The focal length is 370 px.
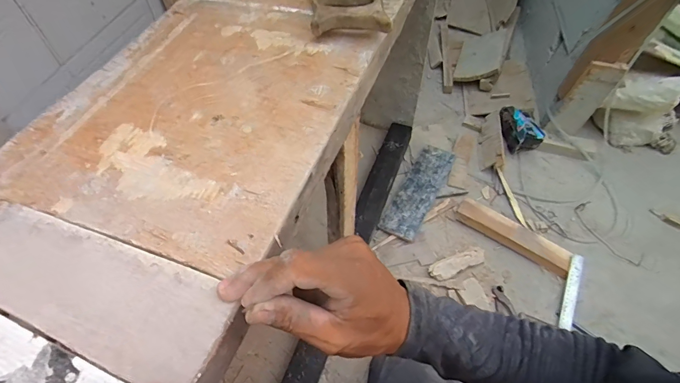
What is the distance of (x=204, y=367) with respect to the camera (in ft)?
0.815

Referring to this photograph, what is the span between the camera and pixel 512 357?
0.314 m

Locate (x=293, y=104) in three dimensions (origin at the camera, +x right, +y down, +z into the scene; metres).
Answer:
(-0.049, -0.091, 0.393)

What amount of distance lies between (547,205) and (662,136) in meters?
0.414

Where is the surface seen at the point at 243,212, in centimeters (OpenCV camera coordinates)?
(-8.3, 1.8, 31.7)

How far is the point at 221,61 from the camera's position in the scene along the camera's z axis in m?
0.444

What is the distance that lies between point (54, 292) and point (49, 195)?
0.351ft

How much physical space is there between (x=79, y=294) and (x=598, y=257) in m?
1.106

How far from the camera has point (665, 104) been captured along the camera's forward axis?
1.007m

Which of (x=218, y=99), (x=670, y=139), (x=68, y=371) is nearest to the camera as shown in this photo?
(x=68, y=371)

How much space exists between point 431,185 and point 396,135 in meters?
0.188

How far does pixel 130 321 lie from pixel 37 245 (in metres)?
0.121

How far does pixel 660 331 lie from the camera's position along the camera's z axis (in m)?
0.893

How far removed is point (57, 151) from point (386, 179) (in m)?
0.813

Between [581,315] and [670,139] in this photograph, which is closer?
[581,315]

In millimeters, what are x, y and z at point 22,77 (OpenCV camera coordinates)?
(-741, -265, 865)

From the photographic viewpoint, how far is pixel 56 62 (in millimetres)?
938

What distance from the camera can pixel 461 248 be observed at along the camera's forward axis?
3.190 ft

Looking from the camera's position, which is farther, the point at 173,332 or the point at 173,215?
the point at 173,215

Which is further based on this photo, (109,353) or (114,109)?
(114,109)

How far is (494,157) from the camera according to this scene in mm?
1086

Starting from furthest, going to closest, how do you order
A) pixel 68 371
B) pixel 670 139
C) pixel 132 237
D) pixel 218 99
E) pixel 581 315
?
pixel 670 139 > pixel 581 315 > pixel 218 99 > pixel 132 237 > pixel 68 371

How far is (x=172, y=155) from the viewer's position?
1.174ft
